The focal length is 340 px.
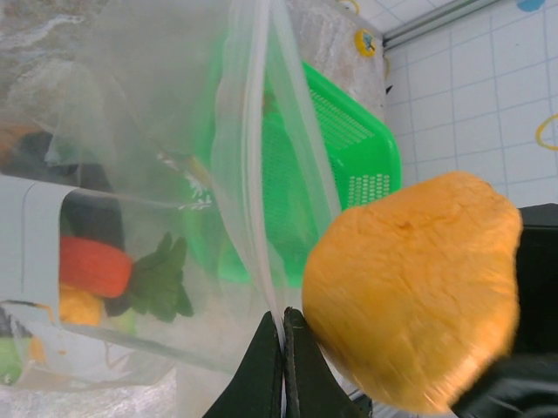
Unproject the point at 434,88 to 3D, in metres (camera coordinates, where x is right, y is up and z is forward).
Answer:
(0.348, 0.272, 0.754)

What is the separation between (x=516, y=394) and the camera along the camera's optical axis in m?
0.067

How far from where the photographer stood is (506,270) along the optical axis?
0.244ft

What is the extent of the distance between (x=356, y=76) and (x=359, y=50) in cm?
6.3

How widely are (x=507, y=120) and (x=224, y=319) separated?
2.125ft

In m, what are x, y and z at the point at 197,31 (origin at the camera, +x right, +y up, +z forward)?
(-0.092, 0.205, 0.389)

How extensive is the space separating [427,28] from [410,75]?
3.95 inches

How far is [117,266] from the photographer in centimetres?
31.2

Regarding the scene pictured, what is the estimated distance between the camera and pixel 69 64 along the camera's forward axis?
32.1cm

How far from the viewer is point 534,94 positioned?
62.6 cm

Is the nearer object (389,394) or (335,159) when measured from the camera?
(389,394)

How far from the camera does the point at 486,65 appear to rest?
0.680 metres

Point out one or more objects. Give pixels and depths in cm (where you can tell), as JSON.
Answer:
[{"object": "pale zipper strip", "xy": [254, 131]}, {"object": "red strawberry", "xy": [94, 266], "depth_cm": 29.3}, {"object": "clear zip-top bag", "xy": [132, 157]}, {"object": "dark eggplant", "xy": [83, 213]}]

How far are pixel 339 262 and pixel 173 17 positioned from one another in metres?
0.393

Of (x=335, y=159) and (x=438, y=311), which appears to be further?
(x=335, y=159)

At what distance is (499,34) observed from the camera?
0.665 meters

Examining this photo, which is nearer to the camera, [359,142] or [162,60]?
[162,60]

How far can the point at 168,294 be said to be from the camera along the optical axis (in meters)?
0.345
